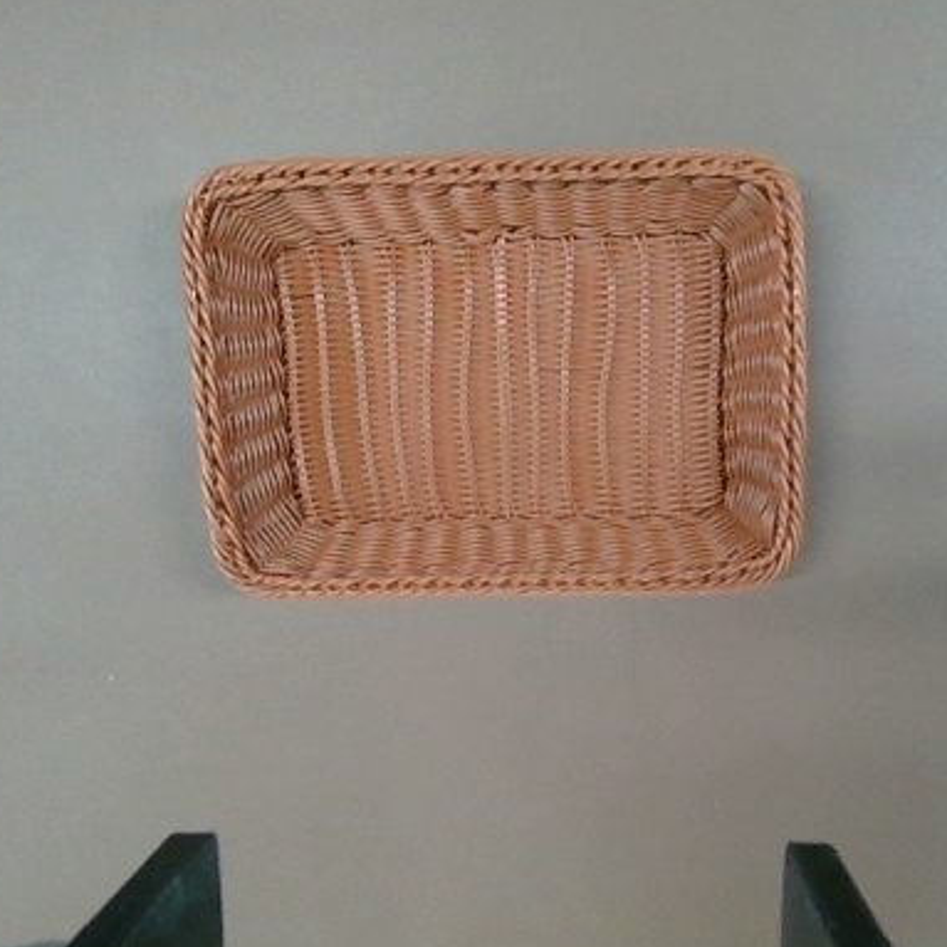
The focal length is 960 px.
Input: Please tell me how long the brown basket at (236, 374) is.
Output: About 34.8 centimetres.
Input: Let's figure out how wide the brown basket at (236, 374) is.
Output: About 24.3 centimetres.
Input: What is the distance between the camera and the brown basket at (236, 374)?
Output: About 56.4 centimetres.
